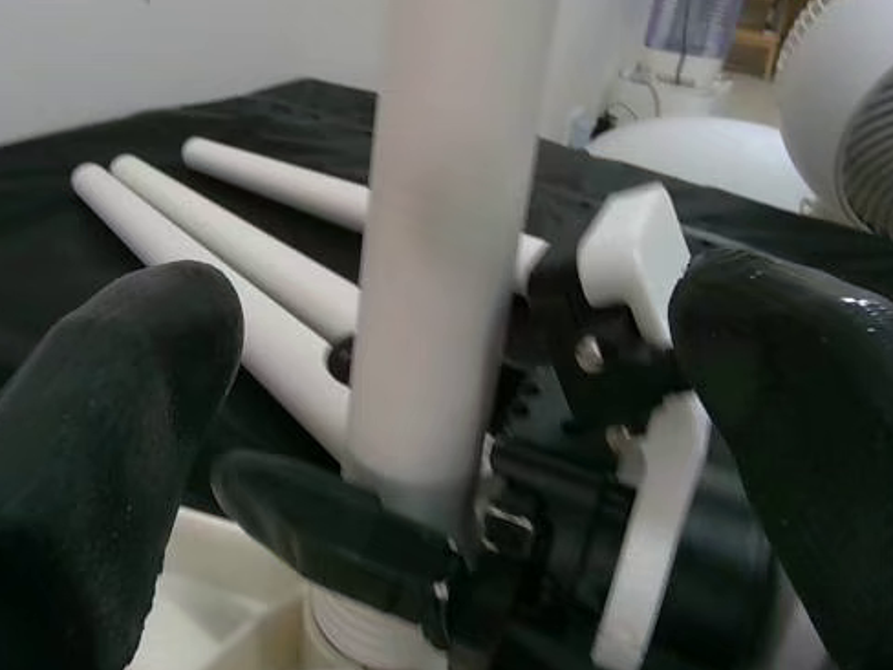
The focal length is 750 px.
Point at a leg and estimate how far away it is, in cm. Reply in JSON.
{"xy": [465, 85], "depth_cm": 14.1}
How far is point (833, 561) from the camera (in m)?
0.07
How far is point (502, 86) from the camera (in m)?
0.14
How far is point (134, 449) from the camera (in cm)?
6.7
